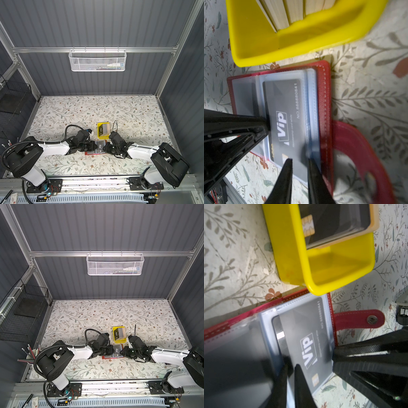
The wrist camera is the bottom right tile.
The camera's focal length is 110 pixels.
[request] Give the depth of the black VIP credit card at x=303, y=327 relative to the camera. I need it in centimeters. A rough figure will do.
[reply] Roughly 10 centimeters from the viewpoint.
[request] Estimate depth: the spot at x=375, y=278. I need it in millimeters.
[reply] 236 millimeters from the camera.
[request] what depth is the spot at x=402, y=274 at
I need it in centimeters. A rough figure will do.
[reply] 37 centimeters.
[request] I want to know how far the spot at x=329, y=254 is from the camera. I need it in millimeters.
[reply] Maybe 136 millimeters.
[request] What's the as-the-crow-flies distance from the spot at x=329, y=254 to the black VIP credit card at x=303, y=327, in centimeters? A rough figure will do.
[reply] ~9 centimeters
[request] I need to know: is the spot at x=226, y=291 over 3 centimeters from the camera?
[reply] Yes
